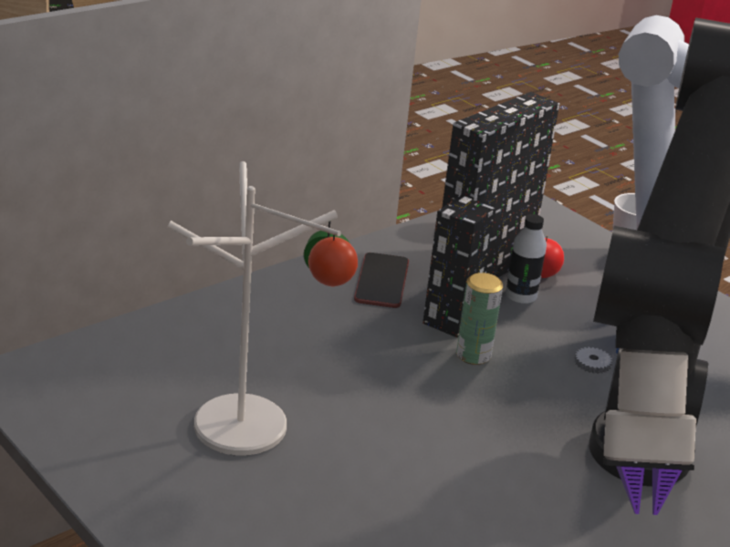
Question: Relative to the camera, is the box at [503, 166] nearer than the ball at [333, 262]?
A. Yes
B. No
Answer: B

Question: Relative to the camera, is the can at [479, 318] nearer than point [83, 123]?
A. No
B. Yes
Answer: B

Question: Relative to the camera, is point [242, 197] nearer than point [636, 394]?
A. Yes
B. No
Answer: B

